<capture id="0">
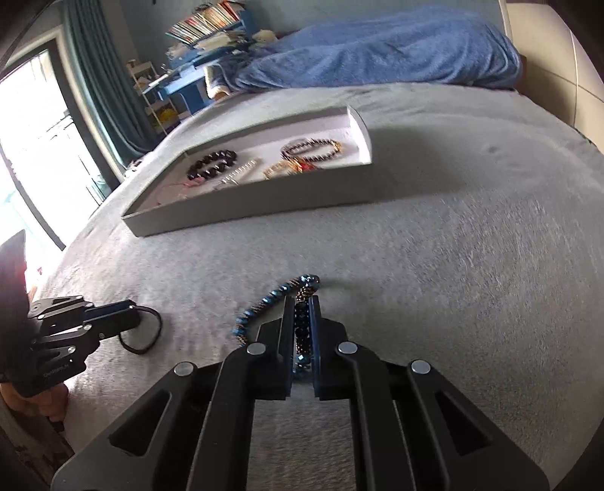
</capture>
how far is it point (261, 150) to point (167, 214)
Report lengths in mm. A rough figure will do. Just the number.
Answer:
174
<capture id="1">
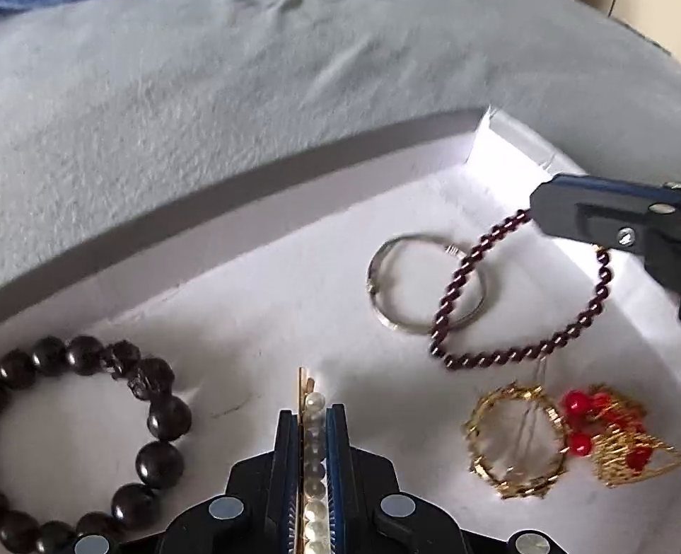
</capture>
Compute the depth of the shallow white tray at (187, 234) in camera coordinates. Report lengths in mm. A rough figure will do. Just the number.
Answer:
145
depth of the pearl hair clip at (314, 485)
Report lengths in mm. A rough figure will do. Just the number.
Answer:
103
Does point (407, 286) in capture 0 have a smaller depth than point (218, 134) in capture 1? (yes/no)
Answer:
yes
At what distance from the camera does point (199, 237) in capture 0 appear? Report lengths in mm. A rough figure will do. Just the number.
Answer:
212
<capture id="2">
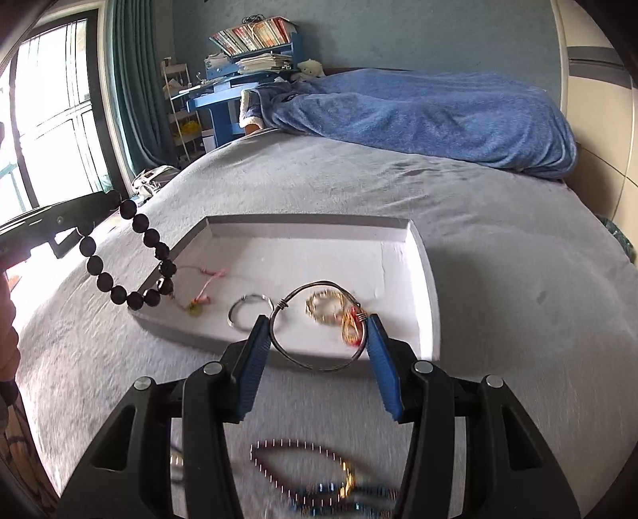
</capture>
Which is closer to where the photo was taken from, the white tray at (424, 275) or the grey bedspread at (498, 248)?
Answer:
white tray
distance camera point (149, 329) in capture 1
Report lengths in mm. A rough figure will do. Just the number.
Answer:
144
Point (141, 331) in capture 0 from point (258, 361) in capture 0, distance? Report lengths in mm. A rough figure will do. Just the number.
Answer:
140
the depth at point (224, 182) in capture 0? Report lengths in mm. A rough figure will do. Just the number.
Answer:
277
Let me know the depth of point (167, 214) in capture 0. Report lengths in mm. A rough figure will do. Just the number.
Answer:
213
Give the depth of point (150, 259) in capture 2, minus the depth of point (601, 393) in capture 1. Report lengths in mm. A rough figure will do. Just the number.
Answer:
194
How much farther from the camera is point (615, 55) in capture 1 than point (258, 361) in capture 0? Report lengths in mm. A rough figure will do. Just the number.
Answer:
375
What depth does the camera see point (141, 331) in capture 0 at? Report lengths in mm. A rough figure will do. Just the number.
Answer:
148
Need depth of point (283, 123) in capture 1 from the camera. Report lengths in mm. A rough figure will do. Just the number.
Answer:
242
